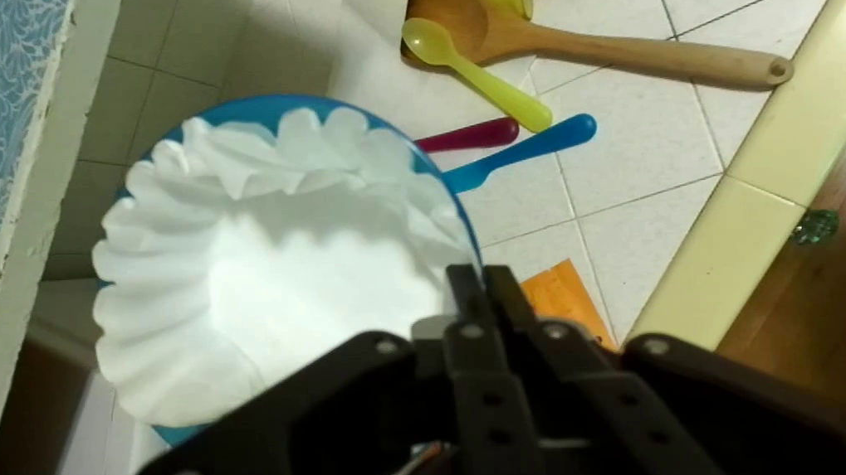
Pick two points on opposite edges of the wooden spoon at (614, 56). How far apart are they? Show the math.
Real span ≈ 28.6 cm
Endpoints: (407, 12), (764, 89)
Span in the image = √((764 − 407)² + (89 − 12)²) = 365 px
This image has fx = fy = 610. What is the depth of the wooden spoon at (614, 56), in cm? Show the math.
Depth = focal length × real span ÷ span in the image = 610 × 28.6 ÷ 365 = 47.8 cm
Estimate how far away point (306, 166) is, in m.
0.184
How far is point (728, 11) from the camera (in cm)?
43.3
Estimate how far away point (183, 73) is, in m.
0.651
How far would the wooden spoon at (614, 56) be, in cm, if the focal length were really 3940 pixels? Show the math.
Depth = focal length × real span ÷ span in the image = 3940 × 28.6 ÷ 365 = 308.7 cm
